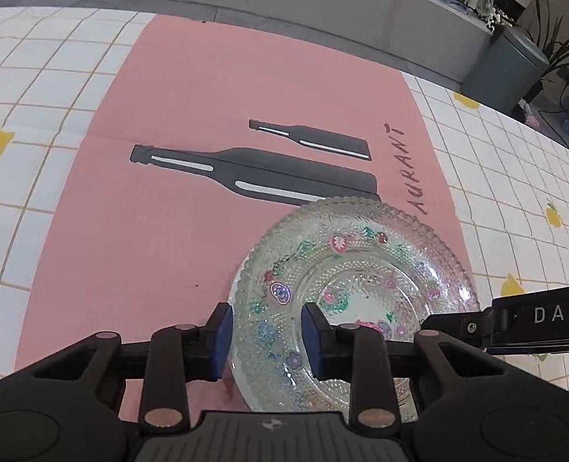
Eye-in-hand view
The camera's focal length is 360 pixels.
The estimated depth of the pink placemat near <172, 217> from the camera is twenty-one centimetres.
Seen from the camera, the spot at <243, 313> lies at a depth of seventeen centimetres.
In terms of distance to the camera, between the grey bin near <508, 66> and the lemon-print checked tablecloth near <2, 241> the larger belongs to the grey bin.
